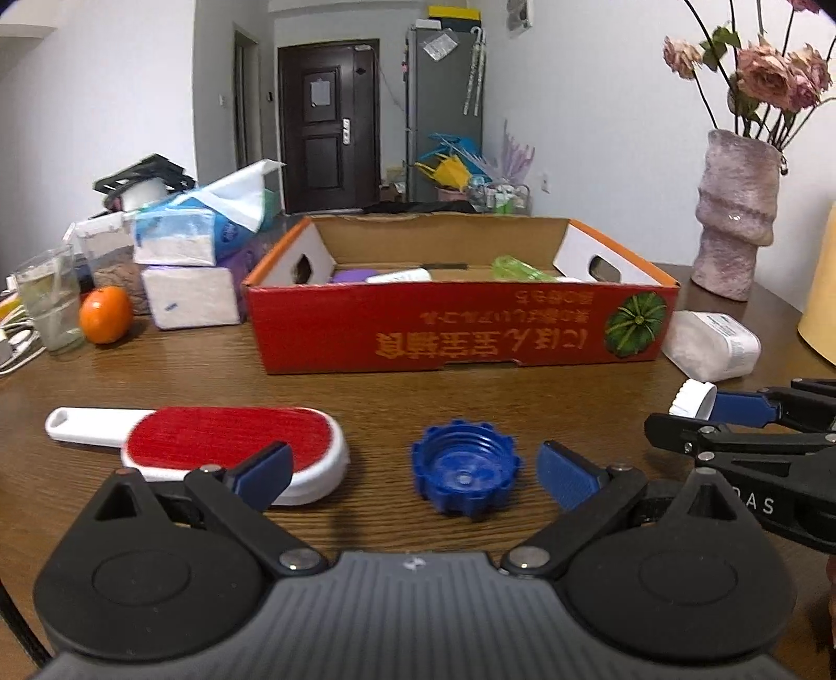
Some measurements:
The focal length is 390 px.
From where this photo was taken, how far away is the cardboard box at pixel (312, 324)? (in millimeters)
About 254 millimeters.
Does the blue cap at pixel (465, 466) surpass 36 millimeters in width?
Yes.
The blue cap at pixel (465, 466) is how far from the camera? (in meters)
0.189 meters from the camera.
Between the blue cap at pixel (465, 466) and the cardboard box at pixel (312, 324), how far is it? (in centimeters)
They're about 13.6 centimeters apart.
